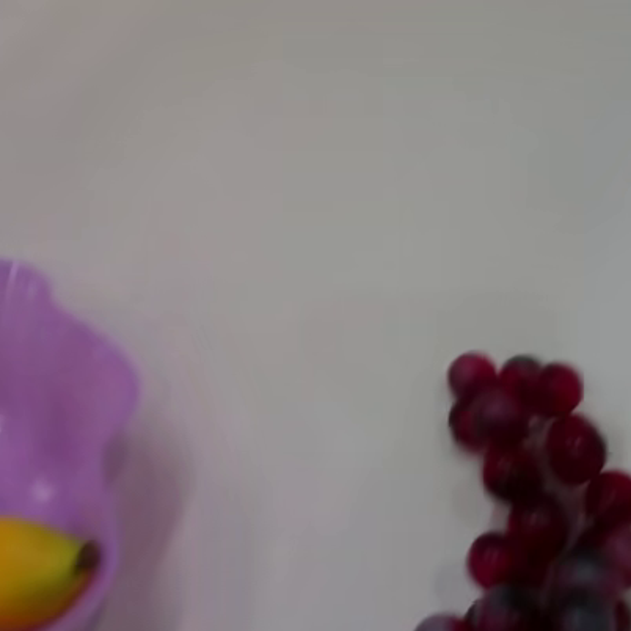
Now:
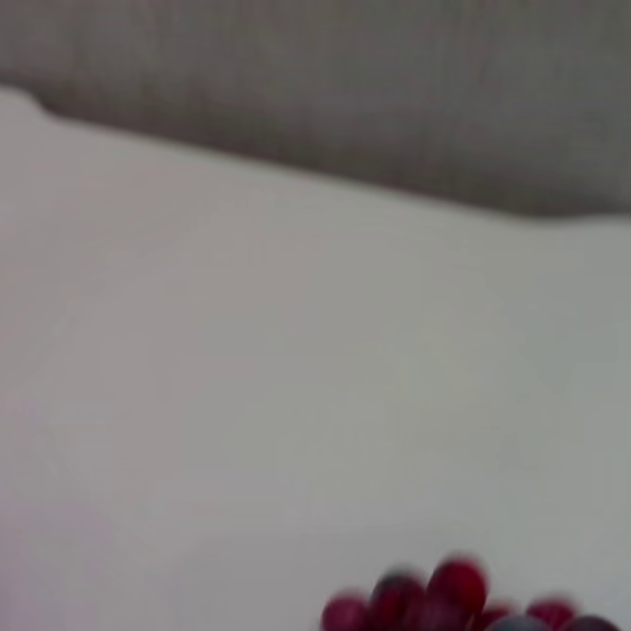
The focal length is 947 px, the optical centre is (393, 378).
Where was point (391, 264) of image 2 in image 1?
[457, 42]
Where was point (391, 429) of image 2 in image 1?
[472, 206]
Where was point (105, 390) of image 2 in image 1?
[215, 201]
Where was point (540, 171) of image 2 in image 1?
out of view
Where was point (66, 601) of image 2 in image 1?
[218, 383]
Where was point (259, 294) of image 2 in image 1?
[336, 91]
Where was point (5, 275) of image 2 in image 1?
[107, 104]
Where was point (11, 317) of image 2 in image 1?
[121, 144]
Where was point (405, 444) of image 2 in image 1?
[486, 219]
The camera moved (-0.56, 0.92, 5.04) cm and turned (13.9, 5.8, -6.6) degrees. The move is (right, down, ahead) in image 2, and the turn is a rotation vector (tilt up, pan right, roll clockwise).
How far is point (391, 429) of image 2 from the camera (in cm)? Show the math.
Match in image 1: (472, 206)
Lens distortion: small
Without the rotation = (472, 206) rotated by (-13.9, -5.8, 6.6) degrees = (381, 442)
Disparity in y = 442 − 429 = 13 px
Pixels from centre = 442 − 378 = 64 px
Depth = (focal length × move down − pixels from centre × move ahead) ÷ disparity = (947 × 0.92 − 64 × 5.04) ÷ 13 = (871.24 − 322.56) ÷ 13 = 548.68 ÷ 13 = 42.2 cm
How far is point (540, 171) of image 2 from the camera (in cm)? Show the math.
Match in image 1: out of view, so can't triangulate
Estimated depth ≈ 51.2 cm
